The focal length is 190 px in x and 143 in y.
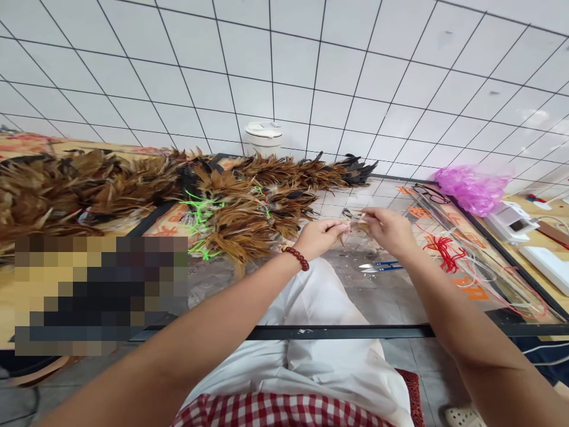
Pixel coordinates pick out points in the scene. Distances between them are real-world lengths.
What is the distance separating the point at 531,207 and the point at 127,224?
1.284 m

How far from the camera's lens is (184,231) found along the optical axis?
415mm

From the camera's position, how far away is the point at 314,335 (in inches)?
9.92

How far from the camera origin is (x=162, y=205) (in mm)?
468

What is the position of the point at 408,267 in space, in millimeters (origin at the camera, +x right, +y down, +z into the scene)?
(196, 115, 259)

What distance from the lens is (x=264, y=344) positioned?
385 millimetres

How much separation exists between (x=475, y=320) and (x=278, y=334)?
0.857 ft

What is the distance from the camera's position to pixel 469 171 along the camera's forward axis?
52.4cm

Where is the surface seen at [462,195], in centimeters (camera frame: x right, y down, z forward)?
(55.0, -7.4, 47.0)

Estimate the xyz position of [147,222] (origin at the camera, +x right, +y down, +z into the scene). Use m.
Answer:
(-0.251, 0.023, 0.433)

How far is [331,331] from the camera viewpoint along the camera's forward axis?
25.0cm

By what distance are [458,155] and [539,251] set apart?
1.409 feet

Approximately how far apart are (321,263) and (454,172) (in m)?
0.622

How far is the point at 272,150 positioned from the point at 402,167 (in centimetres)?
51.8

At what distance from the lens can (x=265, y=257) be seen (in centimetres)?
35.7

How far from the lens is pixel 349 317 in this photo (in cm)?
35.8

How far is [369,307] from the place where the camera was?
0.980 metres
